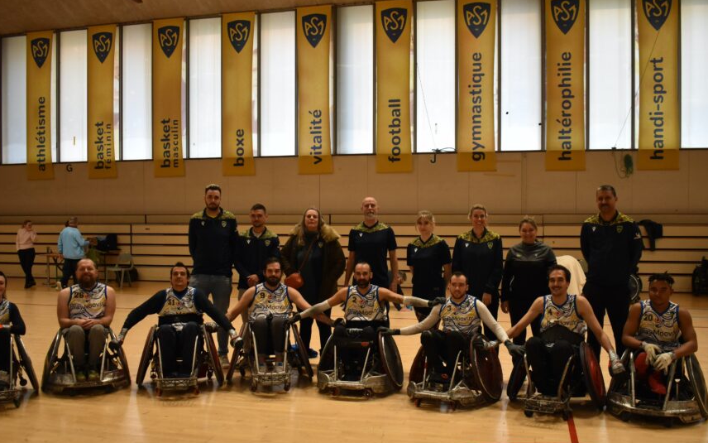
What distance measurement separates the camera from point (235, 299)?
12050mm

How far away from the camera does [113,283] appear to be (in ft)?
47.7

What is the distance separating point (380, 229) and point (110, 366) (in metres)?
2.62

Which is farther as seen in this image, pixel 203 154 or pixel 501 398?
pixel 203 154

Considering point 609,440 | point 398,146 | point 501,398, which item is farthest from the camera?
point 398,146

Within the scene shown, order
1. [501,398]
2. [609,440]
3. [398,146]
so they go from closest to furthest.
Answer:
[609,440], [501,398], [398,146]

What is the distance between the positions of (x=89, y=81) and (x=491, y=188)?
351 inches

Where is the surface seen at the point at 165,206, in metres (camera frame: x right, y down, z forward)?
(-4.13, -0.33, 14.96)

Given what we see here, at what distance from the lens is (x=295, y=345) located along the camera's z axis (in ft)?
20.1

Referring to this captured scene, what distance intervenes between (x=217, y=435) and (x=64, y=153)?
12900mm

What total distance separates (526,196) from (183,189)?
7.21 meters

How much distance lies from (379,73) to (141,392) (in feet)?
30.0

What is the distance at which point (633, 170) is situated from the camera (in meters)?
12.6

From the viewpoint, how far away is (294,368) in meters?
6.13

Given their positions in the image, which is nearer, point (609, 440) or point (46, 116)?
point (609, 440)

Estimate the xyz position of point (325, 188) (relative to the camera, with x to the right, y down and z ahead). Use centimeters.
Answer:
(-59, -68, 1403)

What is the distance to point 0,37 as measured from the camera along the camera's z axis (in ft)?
52.3

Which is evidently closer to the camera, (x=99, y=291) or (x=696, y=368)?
(x=696, y=368)

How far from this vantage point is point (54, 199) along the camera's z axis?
51.6 ft

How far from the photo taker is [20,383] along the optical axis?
5.65 m

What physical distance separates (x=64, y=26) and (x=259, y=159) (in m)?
5.55

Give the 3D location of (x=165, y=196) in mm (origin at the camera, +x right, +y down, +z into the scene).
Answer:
(-4123, -543, 14951)

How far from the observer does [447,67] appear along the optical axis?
1350 cm
